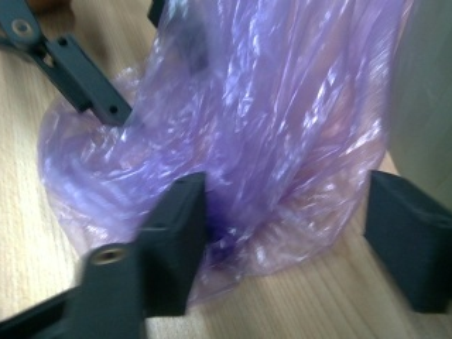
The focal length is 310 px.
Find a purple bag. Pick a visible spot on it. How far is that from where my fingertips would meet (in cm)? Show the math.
Where the fingertips would meet: pixel (285, 187), depth: about 11.2 cm
Purple bag: pixel (257, 95), depth: about 10.8 cm
Ahead = object depth - fingertip depth = 10.8 - 11.2 = -0.4 cm
Right of the fingertips: about -1.0 cm
Down from the fingertips: about -3.2 cm
Straight-line distance = sqrt(ahead^2 + right^2 + down^2) = sqrt((-0.4)^2 + (-1.0)^2 + (-3.2)^2) = 3.4 cm
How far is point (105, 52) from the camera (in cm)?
16.6
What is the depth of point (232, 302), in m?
0.101
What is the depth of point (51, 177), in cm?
12.0
